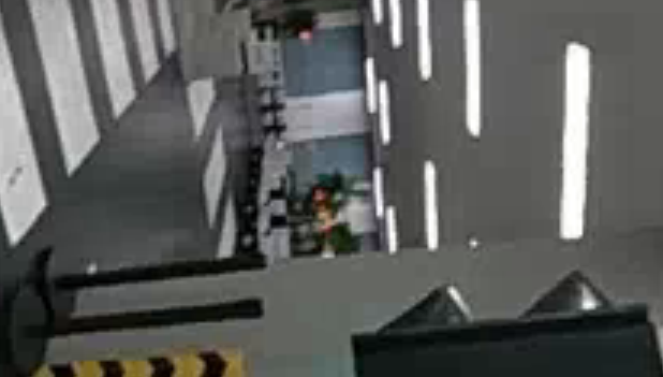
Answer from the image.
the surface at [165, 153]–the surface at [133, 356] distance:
2.89 m.
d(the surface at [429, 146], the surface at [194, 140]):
3.30 m.
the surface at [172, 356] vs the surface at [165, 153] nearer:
The surface at [172, 356].
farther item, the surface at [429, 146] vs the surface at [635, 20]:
The surface at [429, 146].
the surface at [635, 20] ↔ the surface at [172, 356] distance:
2.64 m.
